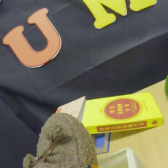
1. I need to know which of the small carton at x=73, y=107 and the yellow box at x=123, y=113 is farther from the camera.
the small carton
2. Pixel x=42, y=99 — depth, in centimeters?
approximately 90.1 centimeters
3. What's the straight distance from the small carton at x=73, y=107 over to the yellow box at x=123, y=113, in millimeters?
approximately 251 millimeters
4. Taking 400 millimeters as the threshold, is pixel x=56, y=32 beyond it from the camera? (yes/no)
yes
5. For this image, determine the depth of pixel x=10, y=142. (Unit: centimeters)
approximately 82.3 centimeters
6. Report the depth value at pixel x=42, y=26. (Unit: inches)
approximately 29.8 inches
